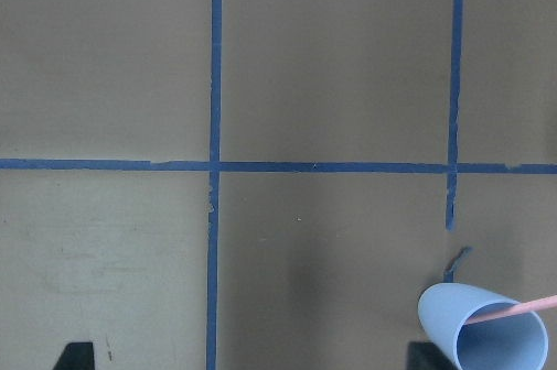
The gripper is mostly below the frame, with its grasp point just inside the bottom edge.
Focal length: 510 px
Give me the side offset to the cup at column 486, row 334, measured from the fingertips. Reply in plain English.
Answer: The lateral shift required before the jaws line up with the cup at column 486, row 334 is 253 millimetres right.
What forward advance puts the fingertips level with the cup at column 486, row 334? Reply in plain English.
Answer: Looking down the gripper's axis, the fingertips are behind the cup at column 486, row 334 by 310 millimetres.
